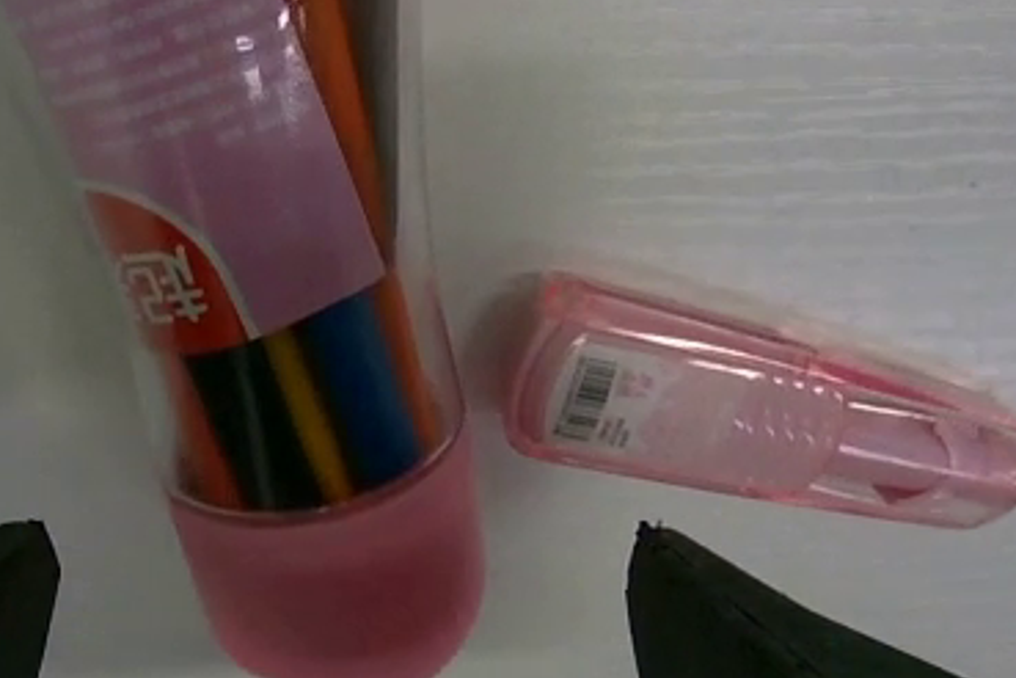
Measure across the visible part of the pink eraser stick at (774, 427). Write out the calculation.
Physical size ≈ 2.5 cm
Edges: (761, 496), (792, 334)
Apparent size = √((792 − 761)² + (496 − 334)²) = 165 px
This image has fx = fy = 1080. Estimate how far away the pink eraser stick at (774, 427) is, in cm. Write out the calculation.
Depth = focal length × physical size ÷ apparent size = 1080 × 2.5 ÷ 165 = 16.4 cm
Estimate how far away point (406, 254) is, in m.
0.128
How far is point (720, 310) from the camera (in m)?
0.163
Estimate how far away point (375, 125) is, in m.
0.115
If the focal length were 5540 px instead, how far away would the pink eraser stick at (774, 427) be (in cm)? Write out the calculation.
Depth = focal length × physical size ÷ apparent size = 5540 × 2.5 ÷ 165 = 83.9 cm
